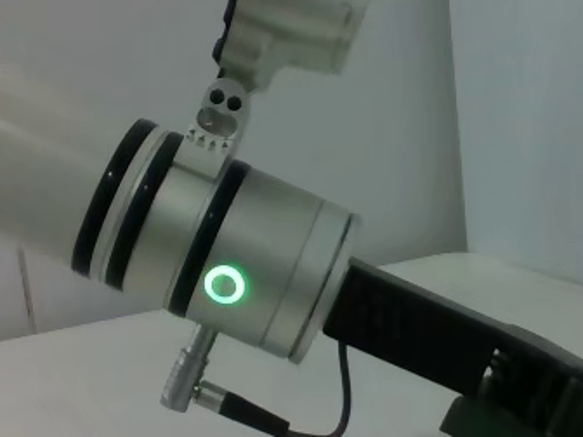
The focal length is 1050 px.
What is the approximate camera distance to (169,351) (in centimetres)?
70.3

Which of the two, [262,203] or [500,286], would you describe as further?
[500,286]

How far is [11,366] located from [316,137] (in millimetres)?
300

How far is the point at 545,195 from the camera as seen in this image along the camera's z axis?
786 millimetres

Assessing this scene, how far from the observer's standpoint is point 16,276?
763mm

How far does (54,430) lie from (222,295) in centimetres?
29.5

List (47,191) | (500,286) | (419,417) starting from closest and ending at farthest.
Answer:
1. (47,191)
2. (419,417)
3. (500,286)

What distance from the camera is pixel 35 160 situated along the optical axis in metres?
0.316

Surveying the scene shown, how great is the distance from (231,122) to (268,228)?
3.5 centimetres

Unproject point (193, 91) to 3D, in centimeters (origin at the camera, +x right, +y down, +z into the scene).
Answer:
(-7.3, -9.6, 79.7)

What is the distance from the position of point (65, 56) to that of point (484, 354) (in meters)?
0.499

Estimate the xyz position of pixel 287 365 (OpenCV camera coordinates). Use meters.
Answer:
(-0.003, 0.092, 0.655)

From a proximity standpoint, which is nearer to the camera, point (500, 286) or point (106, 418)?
point (106, 418)

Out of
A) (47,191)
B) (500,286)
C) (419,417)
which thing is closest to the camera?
(47,191)

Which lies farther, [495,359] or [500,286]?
[500,286]

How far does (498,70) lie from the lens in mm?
811

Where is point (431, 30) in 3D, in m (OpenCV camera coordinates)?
(0.117, -0.158, 0.876)

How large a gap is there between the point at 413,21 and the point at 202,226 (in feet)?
1.936

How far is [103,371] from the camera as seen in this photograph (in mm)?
672

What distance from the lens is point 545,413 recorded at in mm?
330

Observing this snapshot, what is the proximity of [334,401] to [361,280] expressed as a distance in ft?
0.893

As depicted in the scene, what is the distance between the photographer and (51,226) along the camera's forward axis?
318 millimetres

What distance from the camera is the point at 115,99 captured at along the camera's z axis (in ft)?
2.537
